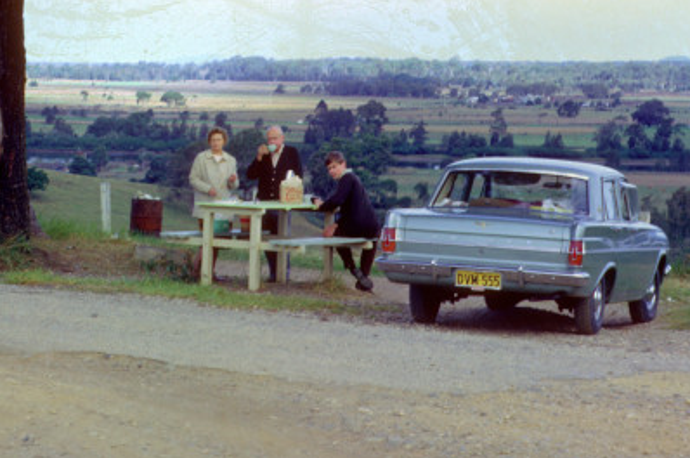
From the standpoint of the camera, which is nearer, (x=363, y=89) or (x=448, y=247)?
(x=448, y=247)

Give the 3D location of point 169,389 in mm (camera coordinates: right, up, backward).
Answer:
(-1096, -999, -8208)

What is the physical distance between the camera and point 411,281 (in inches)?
484

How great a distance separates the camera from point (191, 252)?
1637 cm

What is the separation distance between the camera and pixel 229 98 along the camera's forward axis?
55.8 metres

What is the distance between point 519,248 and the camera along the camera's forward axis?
12.1 metres

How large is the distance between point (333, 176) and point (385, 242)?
117 inches

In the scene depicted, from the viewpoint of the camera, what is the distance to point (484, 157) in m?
13.7

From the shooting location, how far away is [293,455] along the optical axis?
22.3ft

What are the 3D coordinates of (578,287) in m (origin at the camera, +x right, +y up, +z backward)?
(2.04, -0.50, -11.99)

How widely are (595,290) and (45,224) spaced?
9.28m

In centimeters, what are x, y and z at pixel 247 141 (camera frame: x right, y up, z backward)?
(-246, 220, -3306)

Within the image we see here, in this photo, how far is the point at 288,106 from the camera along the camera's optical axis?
5588 centimetres

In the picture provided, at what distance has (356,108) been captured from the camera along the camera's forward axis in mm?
53843

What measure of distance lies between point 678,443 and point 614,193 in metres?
6.23

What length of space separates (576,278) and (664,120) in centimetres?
4706

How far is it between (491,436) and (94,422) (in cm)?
218

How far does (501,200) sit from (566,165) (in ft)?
2.28

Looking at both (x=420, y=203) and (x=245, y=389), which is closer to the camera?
(x=245, y=389)

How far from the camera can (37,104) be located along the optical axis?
63742mm

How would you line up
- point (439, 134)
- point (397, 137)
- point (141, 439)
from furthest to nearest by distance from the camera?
point (439, 134) → point (397, 137) → point (141, 439)

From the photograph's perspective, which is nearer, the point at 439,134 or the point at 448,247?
the point at 448,247

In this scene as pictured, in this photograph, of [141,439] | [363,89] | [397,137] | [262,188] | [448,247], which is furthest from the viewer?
[363,89]
